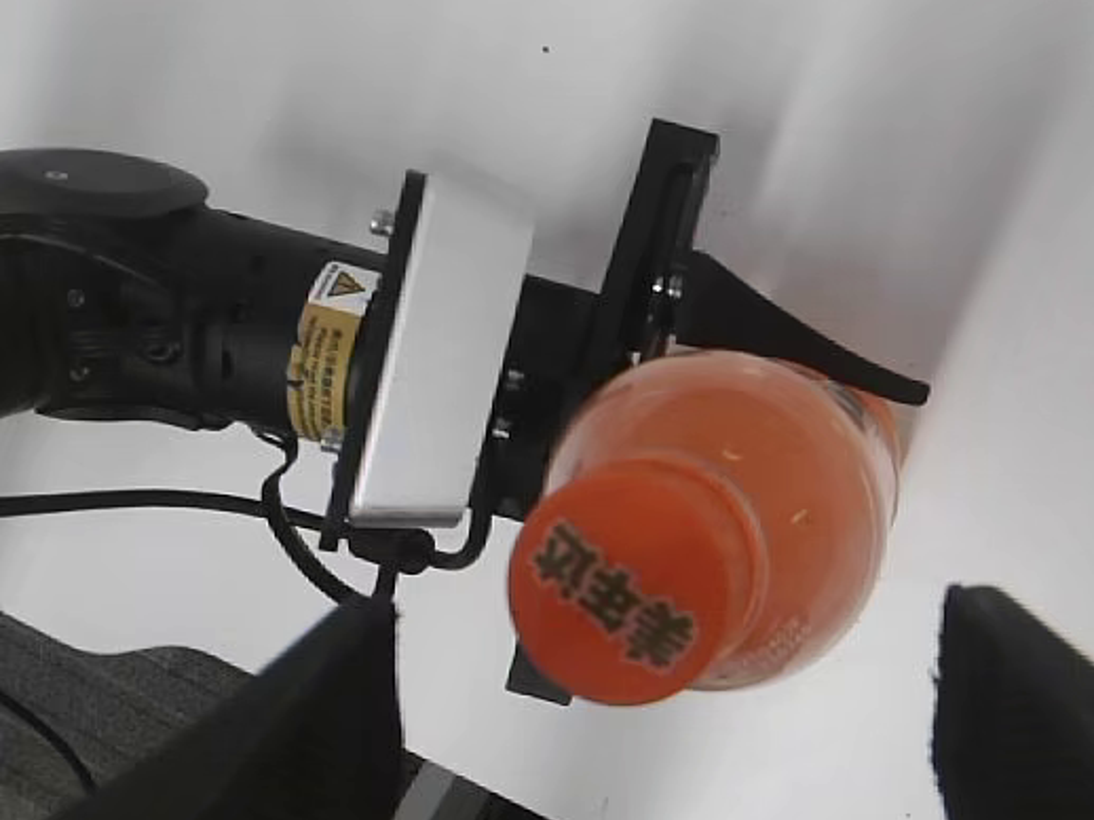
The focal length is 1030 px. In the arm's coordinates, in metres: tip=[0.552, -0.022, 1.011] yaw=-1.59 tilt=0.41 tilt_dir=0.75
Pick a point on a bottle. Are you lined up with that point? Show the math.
Bottle: at (702, 544)
Spot straight below the gripper: (684, 655)
Offset right in the image: about 0.002 m
Offset up in the image: about 0.014 m
Image right, in the arm's axes = (cos(yaw), sin(yaw)) = (cos(-1.59), sin(-1.59)) = (-0.019, -1.000)
Image up, in the arm's axes = (-sin(yaw), cos(yaw)) = (1.000, -0.019)
Move = offset right * image right + offset up * image up = 0.002 * (-0.019, -1.000) + 0.014 * (1.000, -0.019) = (0.014, -0.002) m
Target = tip + move = (0.552, -0.022) + (0.014, -0.002) = (0.566, -0.024) m
Length of the move = sqrt(0.014^2 + (-0.002)^2) = 0.014 m
Lined up (within 0.02 m)? 0.014 < 0.02, so yes
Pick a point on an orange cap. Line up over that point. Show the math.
Orange cap: at (636, 561)
Spot straight below the gripper: (684, 655)
Offset right in the image: about -0.006 m
Offset up in the image: about 0.012 m
Image right, in the arm's axes = (cos(yaw), sin(yaw)) = (cos(-1.59), sin(-1.59)) = (-0.019, -1.000)
Image up, in the arm's axes = (-sin(yaw), cos(yaw)) = (1.000, -0.019)
Move = offset right * image right + offset up * image up = -0.006 * (-0.019, -1.000) + 0.012 * (1.000, -0.019) = (0.012, 0.006) m
Target = tip + move = (0.552, -0.022) + (0.012, 0.006) = (0.564, -0.016) m
Length of the move = sqrt(0.012^2 + 0.006^2) = 0.013 m
Lined up already (within 0.02 m)? 0.013 < 0.02, so yes
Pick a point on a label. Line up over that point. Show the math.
Label: at (341, 292)
Spot straight below the gripper: (684, 655)
Offset right in the image: about -0.127 m
Offset up in the image: about 0.047 m
Image right, in the arm's axes = (cos(yaw), sin(yaw)) = (cos(-1.59), sin(-1.59)) = (-0.019, -1.000)
Image up, in the arm's axes = (-sin(yaw), cos(yaw)) = (1.000, -0.019)
Move = offset right * image right + offset up * image up = -0.127 * (-0.019, -1.000) + 0.047 * (1.000, -0.019) = (0.049, 0.126) m
Target = tip + move = (0.552, -0.022) + (0.049, 0.126) = (0.601, 0.104) m
Length of the move = sqrt(0.049^2 + 0.126^2) = 0.135 m
Lined up already (within 0.02 m)? 0.135 >= 0.02, so no
